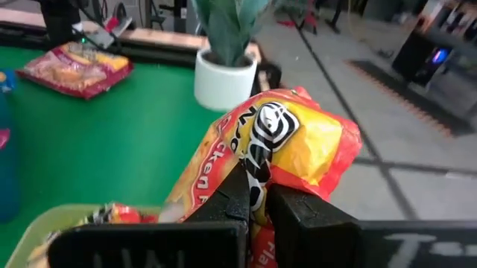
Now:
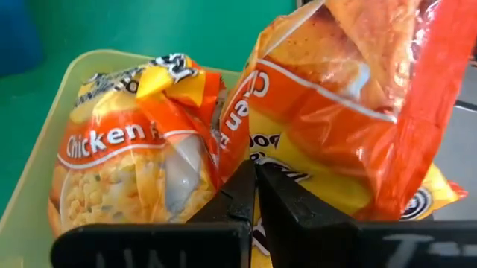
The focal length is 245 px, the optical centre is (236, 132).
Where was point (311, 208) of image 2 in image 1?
on the gripper
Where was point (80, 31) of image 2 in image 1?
[55, 180]
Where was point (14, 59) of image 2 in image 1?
out of view
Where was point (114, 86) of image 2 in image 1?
hidden
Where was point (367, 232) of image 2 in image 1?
on the gripper
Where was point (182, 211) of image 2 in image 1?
out of view
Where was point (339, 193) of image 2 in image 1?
out of view
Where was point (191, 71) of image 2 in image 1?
hidden
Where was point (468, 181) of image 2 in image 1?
out of view
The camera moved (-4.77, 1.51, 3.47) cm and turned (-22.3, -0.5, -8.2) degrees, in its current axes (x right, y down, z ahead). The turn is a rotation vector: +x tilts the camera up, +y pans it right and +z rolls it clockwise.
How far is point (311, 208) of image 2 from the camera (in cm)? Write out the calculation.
In image 1: it moves with the camera, so can't triangulate
Estimated depth: about 6.6 cm
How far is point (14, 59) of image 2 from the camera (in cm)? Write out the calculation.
In image 1: out of view, so can't triangulate
Estimated depth: about 18.3 cm
